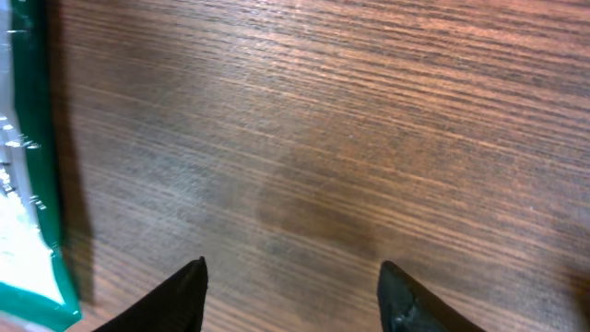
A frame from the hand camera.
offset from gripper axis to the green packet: left 14 cm, down 6 cm
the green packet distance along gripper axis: 4 cm
